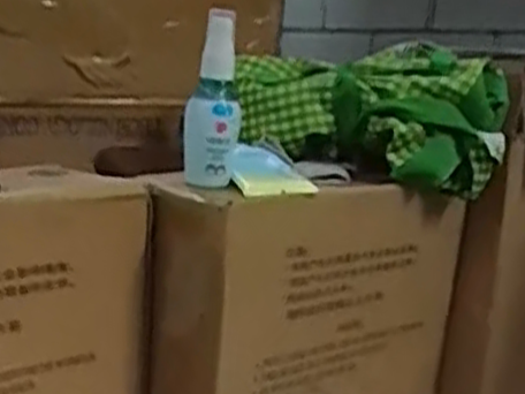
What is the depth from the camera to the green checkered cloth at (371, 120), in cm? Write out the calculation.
Edges: (235, 73), (503, 134)
Actual size across the line of sight ≈ 22.0 cm
Apparent size = √((503 - 235)² + (134 - 73)²) = 275 px
Focal length ≈ 890 px
Distance = focal length × actual size / apparent size = 890 × 22.0 / 275 = 71.2 cm
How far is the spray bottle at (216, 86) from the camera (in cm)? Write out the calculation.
Edges: (222, 8), (206, 188)
Actual size across the line of sight ≈ 12.6 cm
Apparent size = √((222 - 206)² + (188 - 8)²) = 181 px
Distance = focal length × actual size / apparent size = 890 × 12.6 / 181 = 62.0 cm
